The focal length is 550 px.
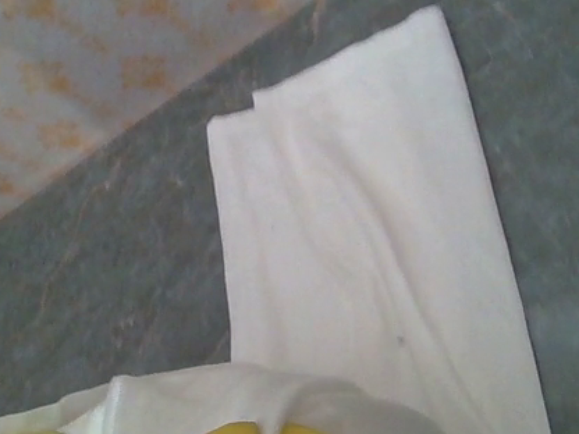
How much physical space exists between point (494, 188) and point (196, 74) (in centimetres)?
32.4

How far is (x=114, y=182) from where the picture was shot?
578 millimetres

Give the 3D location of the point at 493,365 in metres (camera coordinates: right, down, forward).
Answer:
(0.114, 0.083, 0.302)

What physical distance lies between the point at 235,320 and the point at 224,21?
0.874 feet

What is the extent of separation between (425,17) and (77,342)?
0.434 m

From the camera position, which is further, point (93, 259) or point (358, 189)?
point (93, 259)

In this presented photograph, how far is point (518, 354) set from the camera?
29.6cm

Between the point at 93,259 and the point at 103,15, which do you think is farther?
the point at 93,259

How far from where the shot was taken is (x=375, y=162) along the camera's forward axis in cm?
39.0

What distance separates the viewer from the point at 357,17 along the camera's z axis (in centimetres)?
44.1

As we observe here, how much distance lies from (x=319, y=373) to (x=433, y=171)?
15.4 centimetres

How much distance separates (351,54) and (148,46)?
0.199m

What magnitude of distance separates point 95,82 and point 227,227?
0.711ft

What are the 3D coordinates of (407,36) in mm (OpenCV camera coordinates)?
(84, -129, 401)

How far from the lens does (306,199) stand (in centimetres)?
41.5

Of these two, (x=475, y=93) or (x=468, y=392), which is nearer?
(x=468, y=392)

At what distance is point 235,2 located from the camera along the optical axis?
478 mm

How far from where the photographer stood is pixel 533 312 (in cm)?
29.9

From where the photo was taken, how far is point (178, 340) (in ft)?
1.485

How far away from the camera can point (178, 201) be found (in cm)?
50.6

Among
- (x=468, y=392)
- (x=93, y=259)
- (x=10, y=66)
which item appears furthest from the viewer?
(x=93, y=259)

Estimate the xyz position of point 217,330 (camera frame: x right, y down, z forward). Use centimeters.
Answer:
(-5.8, 9.1, 43.0)

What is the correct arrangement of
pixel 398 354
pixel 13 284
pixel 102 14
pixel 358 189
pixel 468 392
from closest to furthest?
pixel 468 392
pixel 398 354
pixel 358 189
pixel 102 14
pixel 13 284
